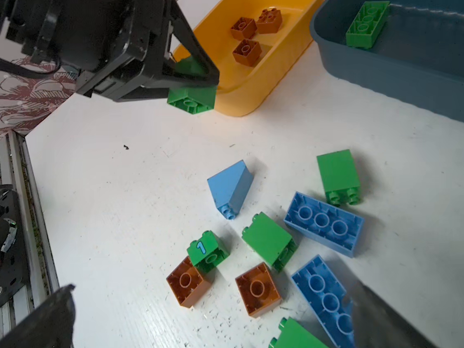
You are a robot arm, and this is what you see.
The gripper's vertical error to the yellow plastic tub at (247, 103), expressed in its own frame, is 38 mm down.
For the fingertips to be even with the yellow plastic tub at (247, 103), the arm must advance 288 mm.
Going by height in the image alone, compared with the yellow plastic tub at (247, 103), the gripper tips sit lower.
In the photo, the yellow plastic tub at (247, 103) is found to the right of the gripper.
